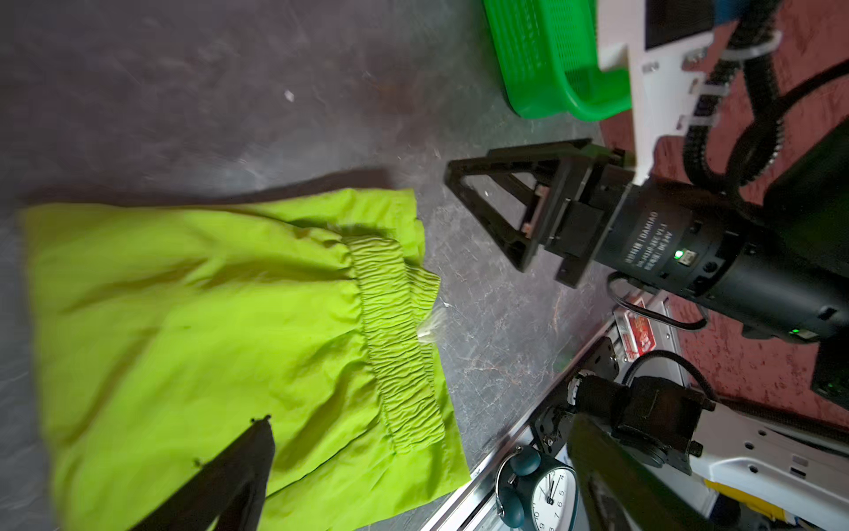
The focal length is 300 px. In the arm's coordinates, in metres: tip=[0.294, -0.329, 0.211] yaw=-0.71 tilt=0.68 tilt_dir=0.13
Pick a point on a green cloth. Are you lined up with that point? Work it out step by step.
Green cloth: at (213, 317)
Where the gripper would land, going straight down: (319, 337)
Gap right in the image ≈ -0.069 m
Gap up in the image ≈ 0.019 m
Image right, in the arm's axes = (cos(yaw), sin(yaw)) = (cos(-0.71), sin(-0.71)) = (0.758, -0.652)
Image up, in the arm's axes = (-sin(yaw), cos(yaw)) = (0.652, 0.758)
Move = gap right * image right + gap up * image up = -0.069 * (0.758, -0.652) + 0.019 * (0.652, 0.758) = (-0.040, 0.059) m
New position = tip + move = (0.294, -0.329) + (-0.040, 0.059) = (0.254, -0.270) m
Length of the move = sqrt((-0.040)^2 + 0.059^2) = 0.071 m
Lined up (within 0.02 m)? 0.071 >= 0.02, so no
